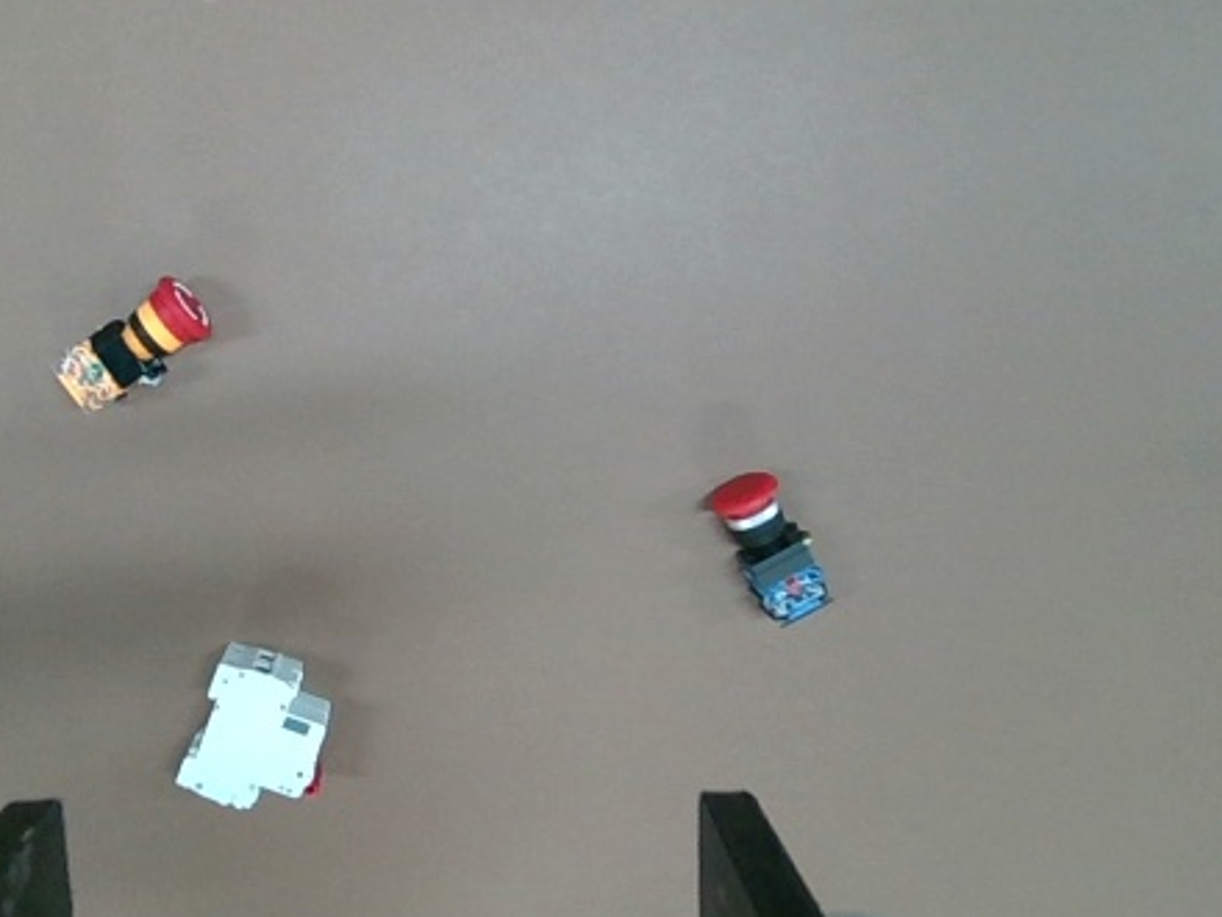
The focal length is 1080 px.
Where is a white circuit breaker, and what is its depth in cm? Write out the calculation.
Position in the image: (259, 746)
Edges: (237, 806), (290, 660)
Size in the image = √((290 − 237)² + (806 − 660)²) = 155 px
Physical size ≈ 8.2 cm
Depth = focal length × physical size / size in the image = 1080 × 8.2 / 155 = 57.1 cm
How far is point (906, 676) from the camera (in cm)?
61.3
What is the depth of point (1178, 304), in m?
0.585
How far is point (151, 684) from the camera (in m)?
0.603
